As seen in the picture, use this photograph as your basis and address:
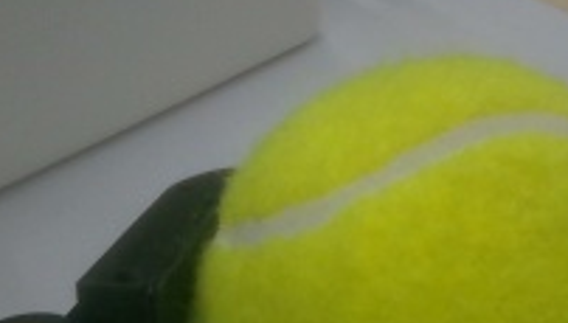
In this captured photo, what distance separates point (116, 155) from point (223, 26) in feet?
0.271

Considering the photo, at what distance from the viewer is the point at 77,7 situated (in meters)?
0.269

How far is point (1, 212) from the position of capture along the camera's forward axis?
0.949 ft

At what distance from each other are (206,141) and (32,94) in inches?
3.05

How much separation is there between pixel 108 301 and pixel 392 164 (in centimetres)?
3.1

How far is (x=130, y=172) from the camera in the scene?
0.300m

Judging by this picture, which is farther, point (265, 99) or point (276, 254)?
point (265, 99)

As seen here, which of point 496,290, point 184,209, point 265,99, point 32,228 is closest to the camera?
point 496,290

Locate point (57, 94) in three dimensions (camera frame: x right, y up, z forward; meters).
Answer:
(-0.097, 0.029, 0.285)

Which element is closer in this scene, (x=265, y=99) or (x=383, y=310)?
(x=383, y=310)

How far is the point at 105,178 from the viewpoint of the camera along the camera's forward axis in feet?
0.979

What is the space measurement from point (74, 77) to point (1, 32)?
1.42 inches

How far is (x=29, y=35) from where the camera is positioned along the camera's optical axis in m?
0.264

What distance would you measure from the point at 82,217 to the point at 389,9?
0.224 meters

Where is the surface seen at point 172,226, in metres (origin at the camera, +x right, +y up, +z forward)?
(-0.012, -0.007, 0.073)

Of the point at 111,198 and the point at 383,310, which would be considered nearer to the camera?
the point at 383,310

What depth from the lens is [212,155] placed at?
303mm

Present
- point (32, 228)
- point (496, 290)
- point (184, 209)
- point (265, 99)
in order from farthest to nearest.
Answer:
point (265, 99) → point (32, 228) → point (184, 209) → point (496, 290)

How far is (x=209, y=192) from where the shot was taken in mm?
82

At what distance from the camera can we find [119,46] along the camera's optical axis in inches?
11.42

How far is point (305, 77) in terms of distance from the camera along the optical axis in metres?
0.342

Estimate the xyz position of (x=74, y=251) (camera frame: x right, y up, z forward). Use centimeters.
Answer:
(-8.5, -3.7, 26.8)

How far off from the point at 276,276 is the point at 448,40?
33.1 cm
